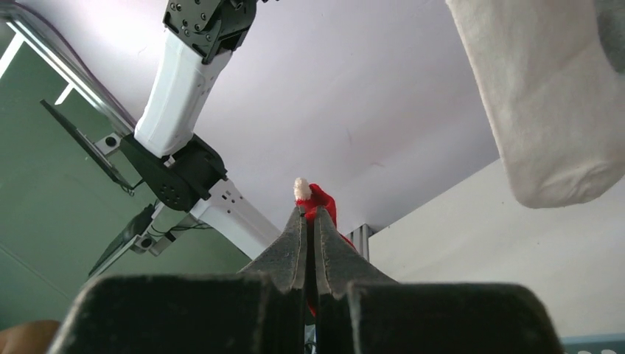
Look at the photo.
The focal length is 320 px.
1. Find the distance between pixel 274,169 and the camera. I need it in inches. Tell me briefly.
Looking through the camera, pixel 274,169 is about 31.5 in away.
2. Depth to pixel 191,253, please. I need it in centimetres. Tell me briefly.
The distance from the camera to pixel 191,253 is 94.0 cm.
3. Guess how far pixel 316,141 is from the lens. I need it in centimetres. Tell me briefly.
Measured from the camera, pixel 316,141 is 75.6 cm away.
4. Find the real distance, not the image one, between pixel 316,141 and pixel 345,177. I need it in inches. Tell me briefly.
Measured in 3D, the distance from pixel 316,141 to pixel 345,177 is 4.5 in.
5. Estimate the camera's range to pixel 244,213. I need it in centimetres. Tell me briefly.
The camera sees pixel 244,213 at a depth of 48.0 cm.
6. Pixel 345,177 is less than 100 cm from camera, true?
Yes.
